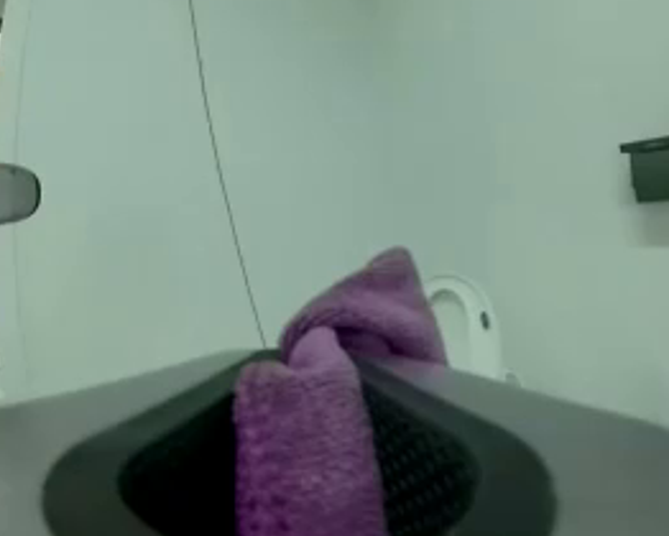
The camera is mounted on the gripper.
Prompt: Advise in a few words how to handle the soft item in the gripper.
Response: Keep a firm grip on the fabric.

Prompt: Which is at less depth: the spot at pixel (338, 427) or the spot at pixel (363, 315)?
Response: The spot at pixel (338, 427) is closer to the camera.

Prompt: I need to know: is the purple cloth seen at (315, 493) over 13 cm from the camera? Reply YES or NO.
Response: NO.

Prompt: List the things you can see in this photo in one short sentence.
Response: A folded cloth, a gripper, a white toilet, pale surfaces with a thin dark line, a dark object at the right edge and a grey rounded object at the left edge.

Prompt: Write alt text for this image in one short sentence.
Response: A gripper holds a purple cloth in a pale room with a white toilet in the background.

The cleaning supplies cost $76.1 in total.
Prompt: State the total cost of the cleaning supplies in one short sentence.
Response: The cleaning supplies cost $76.1 in total.

Prompt: how far away is the spot at pixel (542, 404) from the purple cloth seen at (315, 493)
Report lengths in cm. A rough figure will do.
Response: About 5 cm.

